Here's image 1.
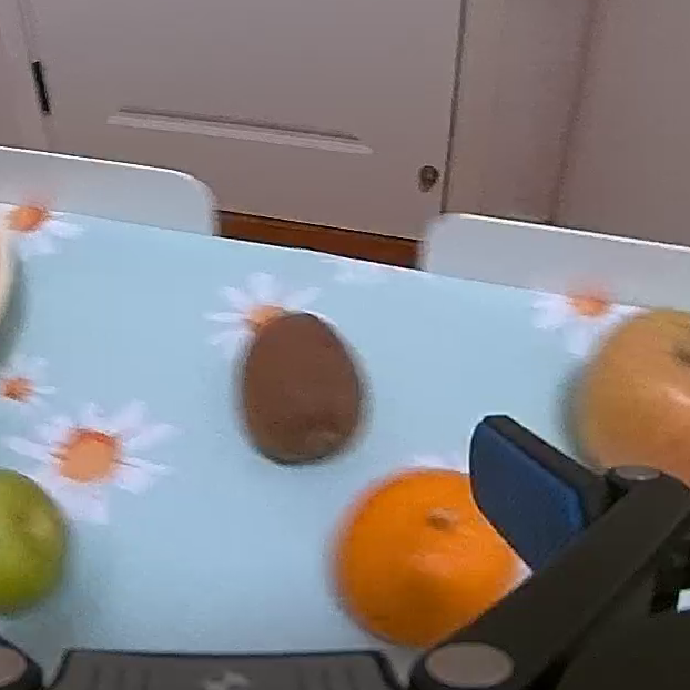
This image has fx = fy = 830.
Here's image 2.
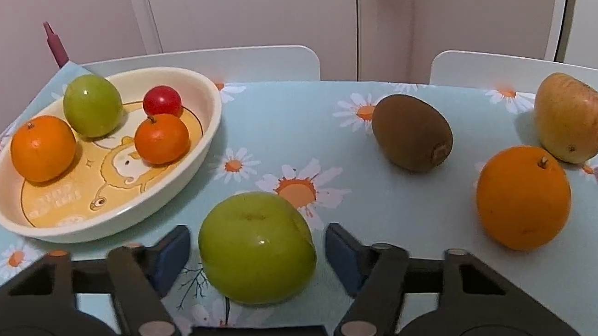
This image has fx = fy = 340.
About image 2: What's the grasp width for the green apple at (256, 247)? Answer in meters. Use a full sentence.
A grasp on the green apple at (256, 247) requires a jaw opening of about 0.046m.

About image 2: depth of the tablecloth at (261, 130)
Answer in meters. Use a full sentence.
The distance between the lens and the tablecloth at (261, 130) is 0.263m.

